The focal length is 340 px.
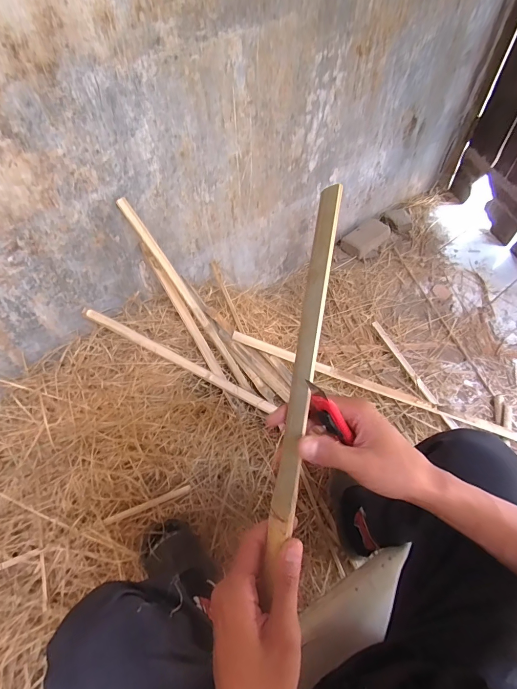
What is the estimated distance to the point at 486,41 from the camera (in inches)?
45.86

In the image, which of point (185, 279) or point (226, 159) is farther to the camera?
point (185, 279)

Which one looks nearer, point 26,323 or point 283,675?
point 283,675

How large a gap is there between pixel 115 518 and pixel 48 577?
0.161m

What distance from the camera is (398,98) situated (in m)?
1.101

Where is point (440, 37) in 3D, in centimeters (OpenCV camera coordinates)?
(55.0, -93.0, 102.7)

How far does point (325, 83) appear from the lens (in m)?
0.892

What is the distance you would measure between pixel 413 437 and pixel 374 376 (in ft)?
0.690

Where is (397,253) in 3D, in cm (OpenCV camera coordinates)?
(56.8, -37.3, 138.9)

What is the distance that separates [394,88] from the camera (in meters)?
1.058

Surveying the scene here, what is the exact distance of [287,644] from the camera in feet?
0.841

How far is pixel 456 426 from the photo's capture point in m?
0.964

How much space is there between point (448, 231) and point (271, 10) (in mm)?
1100

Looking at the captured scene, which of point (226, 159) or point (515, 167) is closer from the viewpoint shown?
point (226, 159)

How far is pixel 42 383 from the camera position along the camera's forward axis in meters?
0.840

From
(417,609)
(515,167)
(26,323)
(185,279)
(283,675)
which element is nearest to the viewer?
(283,675)

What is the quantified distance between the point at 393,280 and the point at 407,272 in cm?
7.0

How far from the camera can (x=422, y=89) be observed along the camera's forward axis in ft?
3.711

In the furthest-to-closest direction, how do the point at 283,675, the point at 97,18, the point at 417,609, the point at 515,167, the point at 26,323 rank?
the point at 515,167 > the point at 26,323 > the point at 97,18 > the point at 417,609 > the point at 283,675

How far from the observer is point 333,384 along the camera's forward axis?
103.7 cm

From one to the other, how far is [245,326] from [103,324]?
378mm

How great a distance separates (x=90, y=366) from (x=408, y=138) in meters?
1.354

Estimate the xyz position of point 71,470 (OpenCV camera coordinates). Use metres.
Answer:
(-0.446, 0.301, 0.808)
